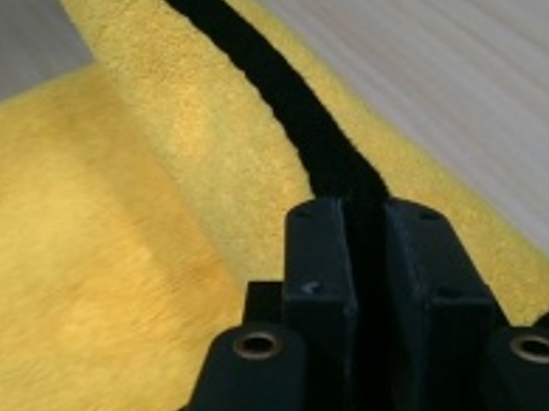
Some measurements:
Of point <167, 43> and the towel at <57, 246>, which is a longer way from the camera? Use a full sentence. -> Of point <167, 43> and the towel at <57, 246>, the camera is farther from the towel at <57, 246>.
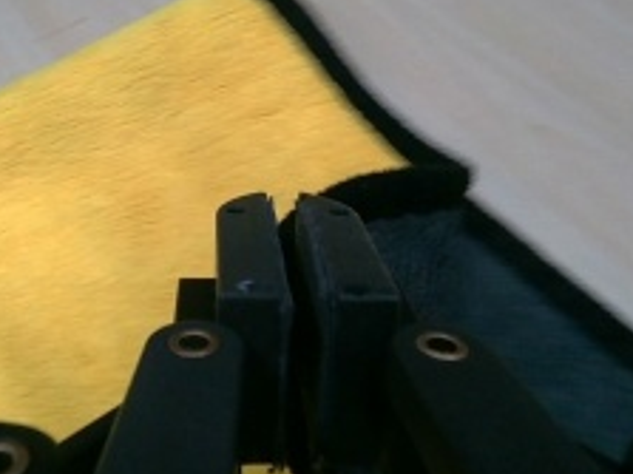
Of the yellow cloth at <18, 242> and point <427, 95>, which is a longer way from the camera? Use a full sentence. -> Of the yellow cloth at <18, 242> and point <427, 95>, the camera is farther from point <427, 95>.
